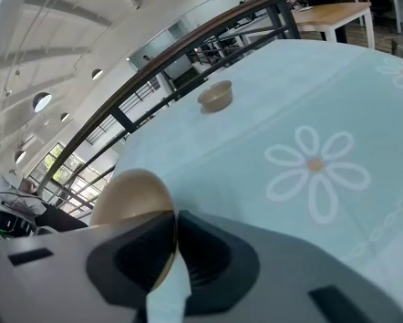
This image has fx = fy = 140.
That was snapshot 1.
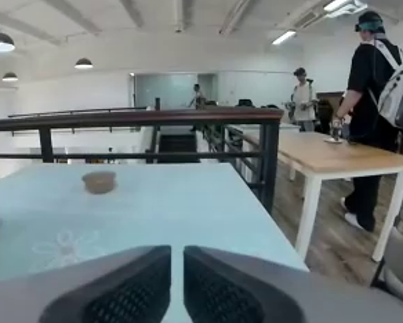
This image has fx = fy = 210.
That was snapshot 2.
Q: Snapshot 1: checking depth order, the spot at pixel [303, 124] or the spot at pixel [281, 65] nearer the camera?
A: the spot at pixel [303, 124]
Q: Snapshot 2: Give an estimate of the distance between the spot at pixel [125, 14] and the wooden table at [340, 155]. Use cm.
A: 582.7 centimetres
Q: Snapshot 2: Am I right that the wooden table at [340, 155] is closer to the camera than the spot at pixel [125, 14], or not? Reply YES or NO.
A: YES
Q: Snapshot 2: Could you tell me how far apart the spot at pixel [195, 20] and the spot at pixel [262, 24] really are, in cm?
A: 191.3 centimetres
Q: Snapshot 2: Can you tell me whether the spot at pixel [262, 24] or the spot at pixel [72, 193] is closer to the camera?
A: the spot at pixel [72, 193]
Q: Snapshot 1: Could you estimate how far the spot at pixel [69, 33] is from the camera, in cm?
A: 181.0 centimetres
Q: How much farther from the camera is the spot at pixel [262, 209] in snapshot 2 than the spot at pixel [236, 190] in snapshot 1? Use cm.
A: 32.8 centimetres
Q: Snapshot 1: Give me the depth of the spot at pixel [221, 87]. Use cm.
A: 39.1 centimetres
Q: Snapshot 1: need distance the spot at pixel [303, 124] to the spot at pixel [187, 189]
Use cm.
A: 24.7 centimetres
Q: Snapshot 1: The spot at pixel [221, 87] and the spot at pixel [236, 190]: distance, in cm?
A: 32.1 centimetres
